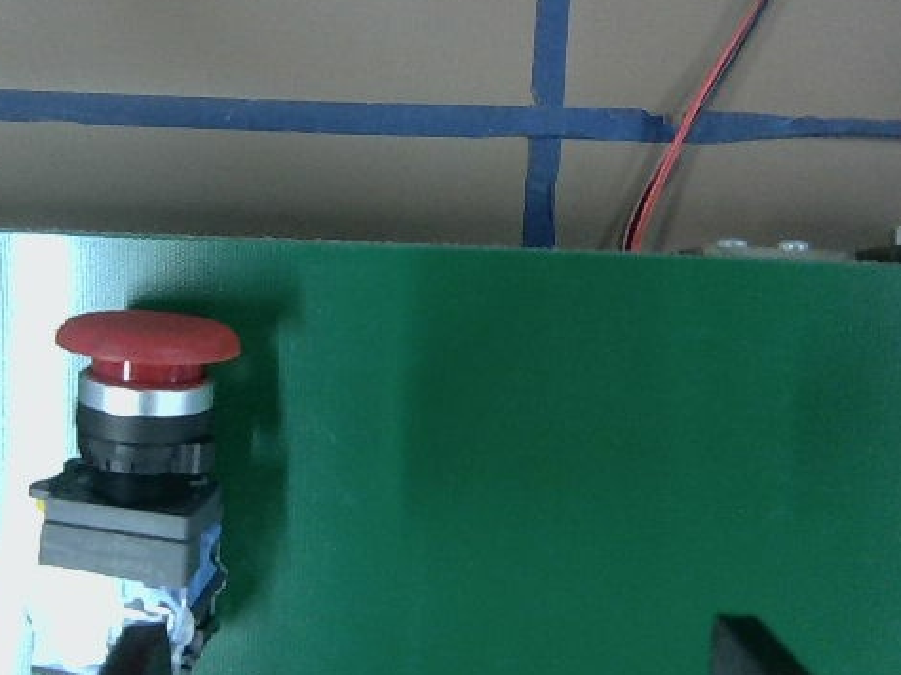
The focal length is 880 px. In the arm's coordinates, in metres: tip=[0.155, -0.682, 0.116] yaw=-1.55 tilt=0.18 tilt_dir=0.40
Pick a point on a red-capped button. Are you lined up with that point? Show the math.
Red-capped button: pixel (141, 348)
Where the gripper would land: (436, 574)
Gap right in the picture: about -0.063 m
Gap up in the picture: about 0.054 m
Picture right, in the arm's axes = (cos(yaw), sin(yaw)) = (cos(-1.55), sin(-1.55)) = (0.021, -1.000)
Picture up, in the arm's axes = (-sin(yaw), cos(yaw)) = (1.000, 0.021)
Move = gap right * picture right + gap up * picture up = -0.063 * (0.021, -1.000) + 0.054 * (1.000, 0.021) = (0.053, 0.064) m
Target = tip + move = (0.155, -0.682) + (0.053, 0.064) = (0.208, -0.618) m
Length of the move = sqrt(0.053^2 + 0.064^2) = 0.083 m
Lined up (within 0.02 m)? 0.083 >= 0.02, so no
